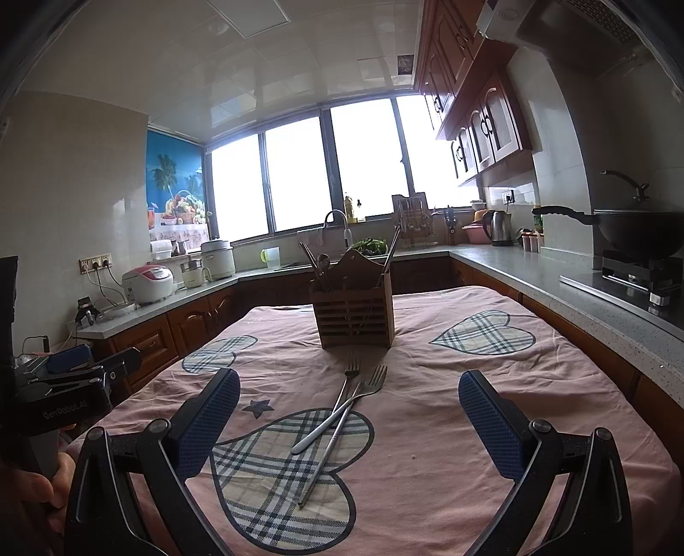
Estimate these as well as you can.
For the surface at 212,161 and the surface at 476,350, which is farther from the camera?

The surface at 212,161 is farther.

What's the z-distance of the wooden holder located at 355,314 from the camera?

49 cm, roughly.

Of the two, the surface at 224,206 and the surface at 293,99, which is closest to the camera?

I'd say the surface at 293,99.

Determine the distance from the wooden holder located at 355,314 to the surface at 293,99.

Approximately 229 cm.

Distance from camera to the surface at 197,245: does it exceed 400 cm? True or false?

false

How far from the camera would you say the surface at 222,131 is?

212 cm or so.

How far off is the surface at 361,154 from whoever took this picture?

I'd estimate 214 cm.

